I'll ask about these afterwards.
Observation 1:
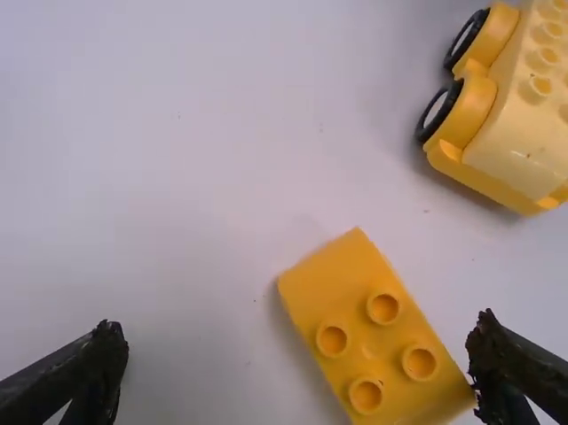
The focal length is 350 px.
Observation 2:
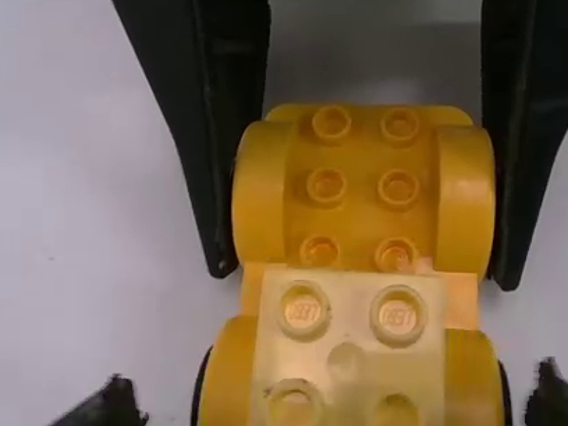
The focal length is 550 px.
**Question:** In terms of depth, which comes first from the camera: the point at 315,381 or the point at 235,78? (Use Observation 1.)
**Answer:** Of the point at 315,381 and the point at 235,78, the lower depth value goes to the point at 315,381.

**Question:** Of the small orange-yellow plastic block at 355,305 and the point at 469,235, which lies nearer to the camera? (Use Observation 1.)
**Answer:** Of the small orange-yellow plastic block at 355,305 and the point at 469,235, the lower depth value goes to the small orange-yellow plastic block at 355,305.

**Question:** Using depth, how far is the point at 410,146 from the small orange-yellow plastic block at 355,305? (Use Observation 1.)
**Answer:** distance from the point at 410,146 to the small orange-yellow plastic block at 355,305 is roughly 8.4 centimetres

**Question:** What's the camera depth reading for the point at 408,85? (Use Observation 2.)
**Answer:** The point at 408,85 appears at a camera distance of 15.6 centimetres.

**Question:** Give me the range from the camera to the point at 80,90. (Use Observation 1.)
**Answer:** Looking through the camera, the point at 80,90 is about 13.1 centimetres away.

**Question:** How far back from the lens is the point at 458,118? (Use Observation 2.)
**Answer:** Along the camera's viewing axis, the point at 458,118 is 12.6 centimetres out.

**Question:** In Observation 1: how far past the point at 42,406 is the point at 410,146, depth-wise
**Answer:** How much farther the point at 410,146 is than the point at 42,406 from the camera: 8.6 centimetres.

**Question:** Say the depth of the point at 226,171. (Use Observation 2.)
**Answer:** The point at 226,171 has a depth from the camera of 12.3 centimetres.

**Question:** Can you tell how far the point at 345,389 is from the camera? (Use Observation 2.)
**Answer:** As far as I can tell, the point at 345,389 is 9.1 centimetres from the camera.

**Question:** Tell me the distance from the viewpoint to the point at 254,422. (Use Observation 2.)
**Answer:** As far as I can tell, the point at 254,422 is 9.2 centimetres from the camera.

